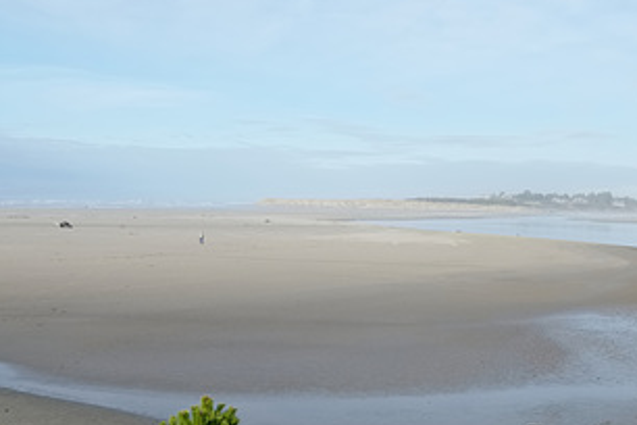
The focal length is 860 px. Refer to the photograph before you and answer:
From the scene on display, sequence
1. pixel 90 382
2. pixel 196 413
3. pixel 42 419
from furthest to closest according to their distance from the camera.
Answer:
pixel 90 382 → pixel 42 419 → pixel 196 413

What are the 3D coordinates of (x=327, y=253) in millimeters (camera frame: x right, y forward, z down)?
(475, 39326, 1886)

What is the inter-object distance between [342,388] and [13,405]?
5.22 m

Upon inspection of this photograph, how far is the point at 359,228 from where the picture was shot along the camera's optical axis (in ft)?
204

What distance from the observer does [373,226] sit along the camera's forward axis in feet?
217

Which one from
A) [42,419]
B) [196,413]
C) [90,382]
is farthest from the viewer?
[90,382]

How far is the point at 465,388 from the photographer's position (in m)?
14.8

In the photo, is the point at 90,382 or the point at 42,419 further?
the point at 90,382

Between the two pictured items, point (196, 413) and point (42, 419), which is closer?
point (196, 413)

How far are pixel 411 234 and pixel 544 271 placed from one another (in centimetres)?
2244

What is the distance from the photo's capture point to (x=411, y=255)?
38.4m

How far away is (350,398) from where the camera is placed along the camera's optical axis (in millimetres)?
14104

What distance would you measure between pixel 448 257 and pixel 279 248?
8.54 meters

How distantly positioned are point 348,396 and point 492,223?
63.5 metres

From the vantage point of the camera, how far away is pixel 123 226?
199ft

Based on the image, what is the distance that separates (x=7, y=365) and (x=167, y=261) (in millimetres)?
18303

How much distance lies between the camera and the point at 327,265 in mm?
33414

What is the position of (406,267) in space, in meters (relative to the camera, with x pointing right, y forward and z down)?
(3.42, 32.80, 2.13)

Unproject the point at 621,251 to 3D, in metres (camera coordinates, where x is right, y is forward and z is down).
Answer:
(15.44, 42.65, 1.94)

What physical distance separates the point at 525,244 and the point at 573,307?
73.6 feet

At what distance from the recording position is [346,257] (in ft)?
122

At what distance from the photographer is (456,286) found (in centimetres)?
2727
